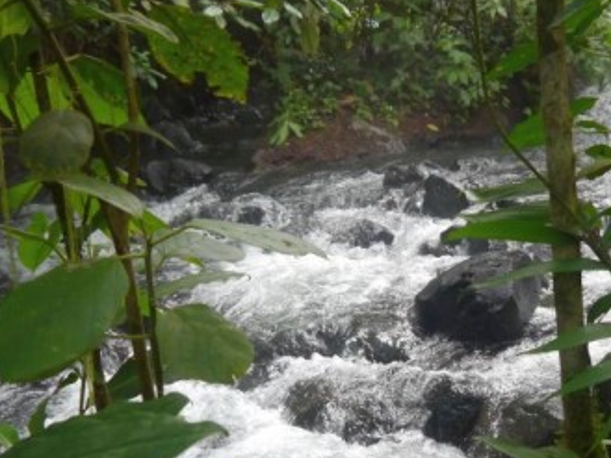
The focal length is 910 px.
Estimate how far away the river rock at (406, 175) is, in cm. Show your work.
Edge pixels: (383, 177), (425, 177)
Real size ≈ 34.9 cm
Apparent size = 425 - 383 = 42 px
Depth = focal length × real size / apparent size = 910 × 34.9 / 42 = 756.2 cm
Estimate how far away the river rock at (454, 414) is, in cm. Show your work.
Edge pixels: (425, 397), (482, 423)
Real size ≈ 28.5 cm
Apparent size = √((482 - 425)² + (423 - 397)²) = 63 px
Depth = focal length × real size / apparent size = 910 × 28.5 / 63 = 411.7 cm
